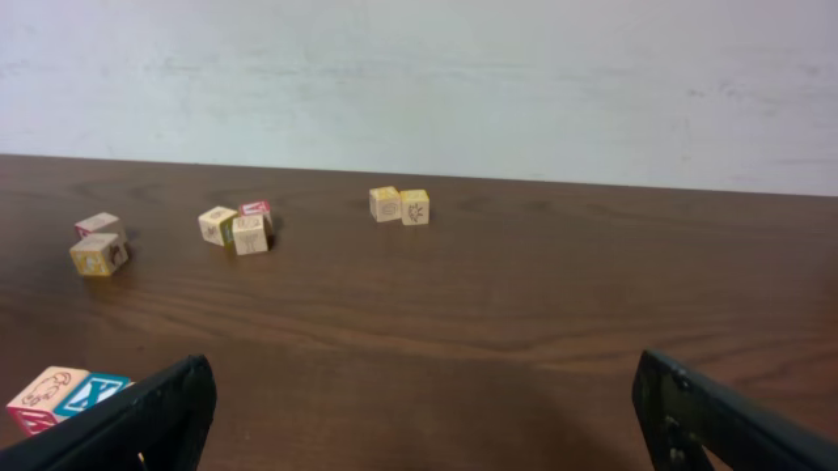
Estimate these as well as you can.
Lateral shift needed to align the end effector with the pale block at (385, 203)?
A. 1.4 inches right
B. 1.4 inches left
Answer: B
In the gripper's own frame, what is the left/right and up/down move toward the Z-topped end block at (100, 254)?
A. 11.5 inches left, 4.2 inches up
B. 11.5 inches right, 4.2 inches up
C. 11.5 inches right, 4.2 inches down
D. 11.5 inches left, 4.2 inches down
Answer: D
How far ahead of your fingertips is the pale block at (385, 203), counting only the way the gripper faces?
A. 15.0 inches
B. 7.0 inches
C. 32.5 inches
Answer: A
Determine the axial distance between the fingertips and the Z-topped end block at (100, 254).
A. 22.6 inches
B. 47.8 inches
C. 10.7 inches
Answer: C
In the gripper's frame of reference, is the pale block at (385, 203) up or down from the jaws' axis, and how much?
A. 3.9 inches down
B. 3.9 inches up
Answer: A
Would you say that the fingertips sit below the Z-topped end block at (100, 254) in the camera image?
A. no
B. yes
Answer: B
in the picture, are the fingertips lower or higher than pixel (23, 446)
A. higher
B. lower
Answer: A
